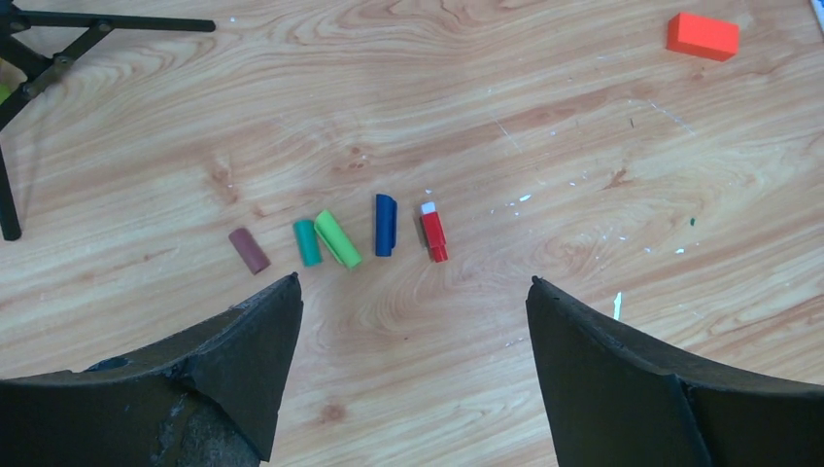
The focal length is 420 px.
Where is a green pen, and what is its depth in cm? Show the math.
Location: (330, 233)
Edge pixels: (318, 216), (354, 266)
Size in the image = √((354 - 318)² + (266 - 216)²) = 62 px
Real size ≈ 4.0 cm
Depth = focal length · real size / size in the image = 420 · 4.0 / 62 = 27.1 cm
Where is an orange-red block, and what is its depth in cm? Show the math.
Location: (702, 36)
Edge pixels: (668, 29), (738, 44)
Size in the image = √((738 - 668)² + (44 - 29)²) = 72 px
Real size ≈ 5.4 cm
Depth = focal length · real size / size in the image = 420 · 5.4 / 72 = 31.5 cm
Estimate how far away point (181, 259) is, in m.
0.275
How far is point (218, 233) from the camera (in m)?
0.279
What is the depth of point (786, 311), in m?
0.317
